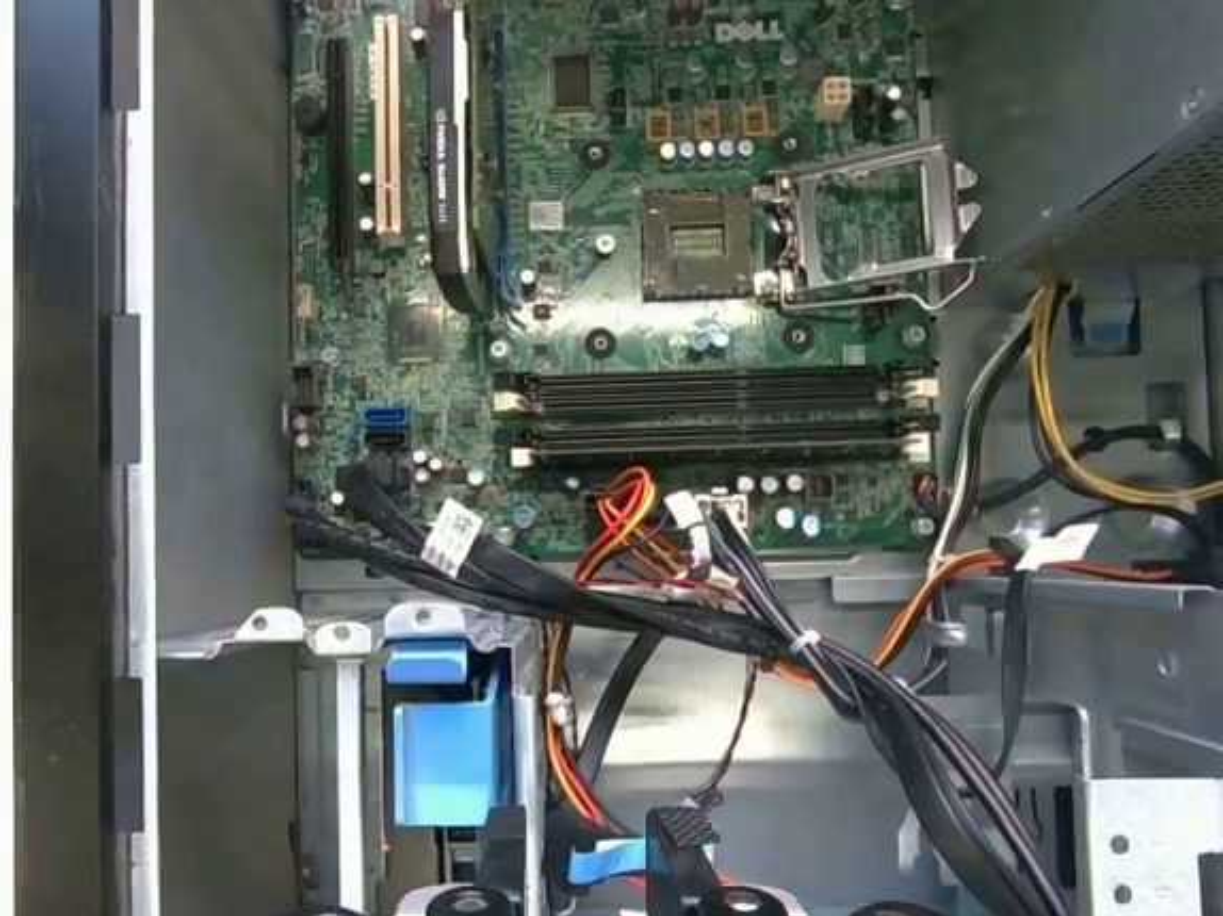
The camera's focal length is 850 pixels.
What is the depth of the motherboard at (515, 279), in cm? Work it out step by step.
Real size ≈ 21.8 cm
Edges: (295, 279), (872, 279)
Apparent size = 872 - 295 = 577 px
Distance from the camera = focal length × real size / apparent size = 850 × 21.8 / 577 = 32.1 cm
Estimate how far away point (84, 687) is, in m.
0.169
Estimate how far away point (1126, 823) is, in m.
0.169
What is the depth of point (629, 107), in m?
0.327
